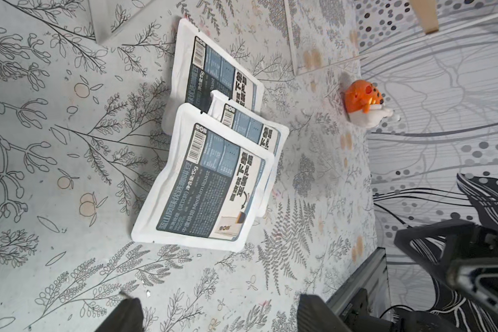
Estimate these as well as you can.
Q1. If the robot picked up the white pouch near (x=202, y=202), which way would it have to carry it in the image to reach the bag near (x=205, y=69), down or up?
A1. up

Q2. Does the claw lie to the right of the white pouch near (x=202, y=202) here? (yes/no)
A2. yes

